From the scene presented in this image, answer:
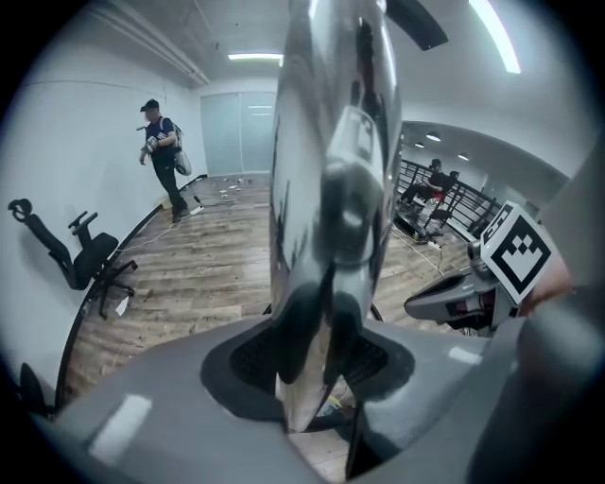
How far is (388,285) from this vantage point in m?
1.146

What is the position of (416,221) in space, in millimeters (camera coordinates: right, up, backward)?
(1722, 347, -1887)

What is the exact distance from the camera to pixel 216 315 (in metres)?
0.829

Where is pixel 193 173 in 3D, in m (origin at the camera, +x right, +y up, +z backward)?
(-2.948, 1.865, -2.996)

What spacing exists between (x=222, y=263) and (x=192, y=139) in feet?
12.656

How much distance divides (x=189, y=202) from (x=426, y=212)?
152.83 inches

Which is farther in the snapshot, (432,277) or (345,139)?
(432,277)

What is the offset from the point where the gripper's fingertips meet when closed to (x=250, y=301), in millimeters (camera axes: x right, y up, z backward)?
(-395, -356, -842)

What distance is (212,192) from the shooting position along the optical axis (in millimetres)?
2570

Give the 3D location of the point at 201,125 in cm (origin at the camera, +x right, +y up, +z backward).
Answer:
(-289.4, 333.5, -280.2)

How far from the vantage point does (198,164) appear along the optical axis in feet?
10.296

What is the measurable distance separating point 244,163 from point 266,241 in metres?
3.618

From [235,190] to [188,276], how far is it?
219.4 centimetres

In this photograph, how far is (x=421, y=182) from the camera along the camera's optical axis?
2.447 metres

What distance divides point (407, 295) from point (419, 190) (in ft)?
8.651

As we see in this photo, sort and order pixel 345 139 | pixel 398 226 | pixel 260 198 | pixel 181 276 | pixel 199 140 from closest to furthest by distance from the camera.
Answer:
pixel 345 139 → pixel 181 276 → pixel 398 226 → pixel 260 198 → pixel 199 140

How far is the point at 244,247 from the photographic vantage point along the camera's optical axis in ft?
4.560

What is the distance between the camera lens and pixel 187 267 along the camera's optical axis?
3.617 feet

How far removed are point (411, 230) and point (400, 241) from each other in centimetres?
39.8

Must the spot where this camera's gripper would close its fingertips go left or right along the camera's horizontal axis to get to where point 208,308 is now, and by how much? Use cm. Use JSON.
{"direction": "left", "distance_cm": 69.0}

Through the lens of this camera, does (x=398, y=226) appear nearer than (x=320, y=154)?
No

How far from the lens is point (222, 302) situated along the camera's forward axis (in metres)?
0.905

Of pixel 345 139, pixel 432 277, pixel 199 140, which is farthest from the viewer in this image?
pixel 199 140

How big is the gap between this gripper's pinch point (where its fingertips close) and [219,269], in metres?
1.282

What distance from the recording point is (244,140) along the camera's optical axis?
11.153 feet

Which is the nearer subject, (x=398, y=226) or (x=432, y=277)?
(x=432, y=277)

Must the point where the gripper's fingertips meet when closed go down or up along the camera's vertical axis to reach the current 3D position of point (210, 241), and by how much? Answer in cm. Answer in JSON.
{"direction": "up", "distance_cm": 8.0}
